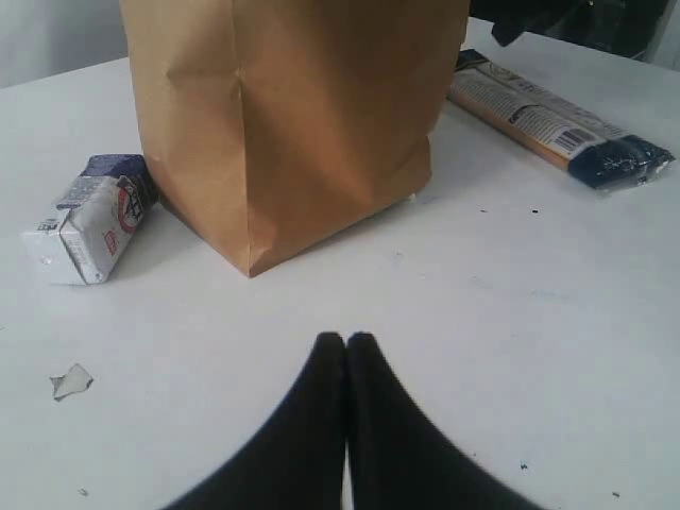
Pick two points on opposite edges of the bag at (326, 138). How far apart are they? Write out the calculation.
Actual size ≈ 21.4 cm
Opposite edges: (140, 138), (428, 138)
Size in the image = 428 - 140 = 288 px
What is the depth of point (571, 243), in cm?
40.1
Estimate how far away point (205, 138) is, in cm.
32.1
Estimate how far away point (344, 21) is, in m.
0.291
